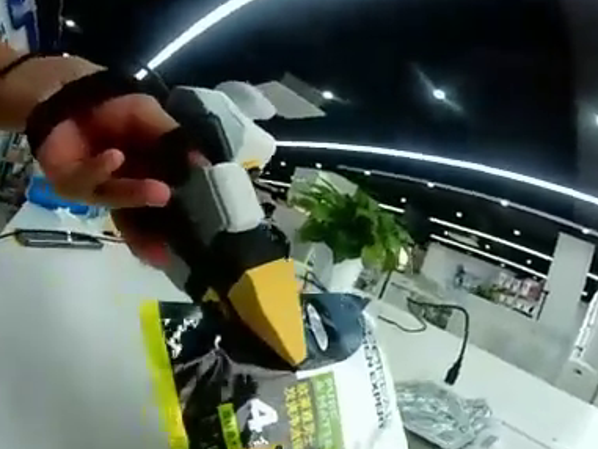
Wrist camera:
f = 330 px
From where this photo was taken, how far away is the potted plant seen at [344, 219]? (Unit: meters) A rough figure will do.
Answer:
0.91 m.
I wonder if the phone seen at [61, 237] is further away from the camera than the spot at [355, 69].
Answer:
Nope.
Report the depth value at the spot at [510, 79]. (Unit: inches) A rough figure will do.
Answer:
90 in.
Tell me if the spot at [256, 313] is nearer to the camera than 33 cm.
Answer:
Yep.
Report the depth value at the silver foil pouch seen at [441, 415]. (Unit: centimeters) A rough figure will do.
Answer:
28 cm.
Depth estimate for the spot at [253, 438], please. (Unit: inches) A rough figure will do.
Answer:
5 in.
